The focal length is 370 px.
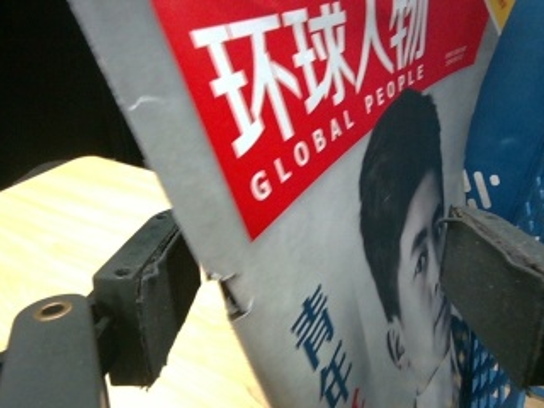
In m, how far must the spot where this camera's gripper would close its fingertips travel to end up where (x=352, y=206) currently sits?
0.016

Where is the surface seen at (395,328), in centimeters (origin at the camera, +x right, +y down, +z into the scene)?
(4.9, 4.9, 14.3)

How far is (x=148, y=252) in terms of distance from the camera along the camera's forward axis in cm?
7.4

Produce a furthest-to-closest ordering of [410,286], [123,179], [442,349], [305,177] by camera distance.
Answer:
[123,179], [442,349], [410,286], [305,177]

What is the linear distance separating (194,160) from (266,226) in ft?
0.077

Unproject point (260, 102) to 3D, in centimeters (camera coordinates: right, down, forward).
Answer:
(-0.2, -2.3, 8.6)

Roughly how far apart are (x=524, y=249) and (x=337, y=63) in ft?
0.239

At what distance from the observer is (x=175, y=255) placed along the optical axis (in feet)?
0.261

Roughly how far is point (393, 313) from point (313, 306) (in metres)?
0.060

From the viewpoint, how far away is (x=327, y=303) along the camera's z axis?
0.342ft

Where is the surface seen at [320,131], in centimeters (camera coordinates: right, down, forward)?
(1.4, -2.1, 10.5)

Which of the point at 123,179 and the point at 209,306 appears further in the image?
the point at 123,179

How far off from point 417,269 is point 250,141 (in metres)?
0.119

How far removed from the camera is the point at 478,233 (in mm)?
81

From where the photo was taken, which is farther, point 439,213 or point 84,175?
point 84,175

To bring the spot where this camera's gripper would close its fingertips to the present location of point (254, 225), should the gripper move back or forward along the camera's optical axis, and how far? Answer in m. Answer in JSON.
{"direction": "back", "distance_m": 0.030}

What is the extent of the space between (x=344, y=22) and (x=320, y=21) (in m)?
0.013

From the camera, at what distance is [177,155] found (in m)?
0.070

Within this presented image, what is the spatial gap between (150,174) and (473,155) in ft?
1.417

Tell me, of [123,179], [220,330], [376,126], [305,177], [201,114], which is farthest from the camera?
[123,179]

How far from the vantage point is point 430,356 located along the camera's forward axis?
0.177 metres

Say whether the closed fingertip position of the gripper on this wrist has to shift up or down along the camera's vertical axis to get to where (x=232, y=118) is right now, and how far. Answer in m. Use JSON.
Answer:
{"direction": "up", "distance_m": 0.025}

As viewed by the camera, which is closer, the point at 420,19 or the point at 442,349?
the point at 420,19

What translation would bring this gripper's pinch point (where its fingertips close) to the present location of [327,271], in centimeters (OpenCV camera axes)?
(0.2, 1.3, -0.6)

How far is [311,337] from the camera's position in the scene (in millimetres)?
96

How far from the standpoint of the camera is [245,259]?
0.263 ft

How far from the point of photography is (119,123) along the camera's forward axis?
154.2 centimetres
